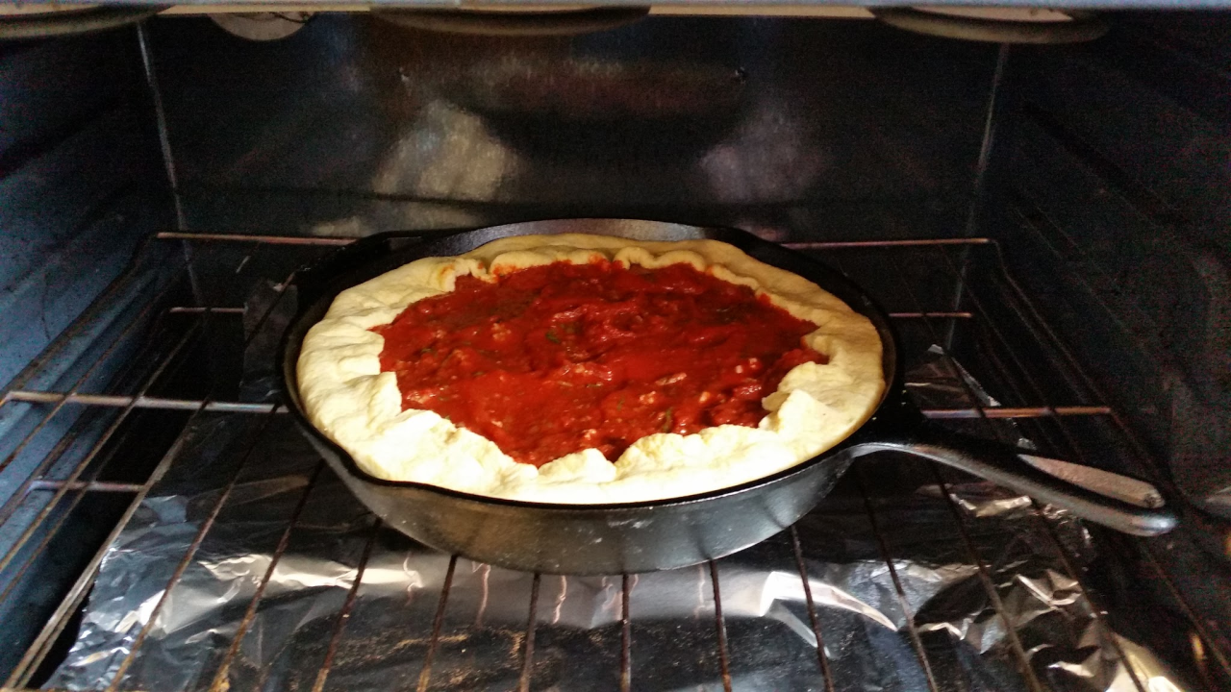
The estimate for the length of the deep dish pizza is 269 mm.
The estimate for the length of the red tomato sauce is 209 mm.
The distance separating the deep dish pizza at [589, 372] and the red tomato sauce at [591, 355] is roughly 18 mm.
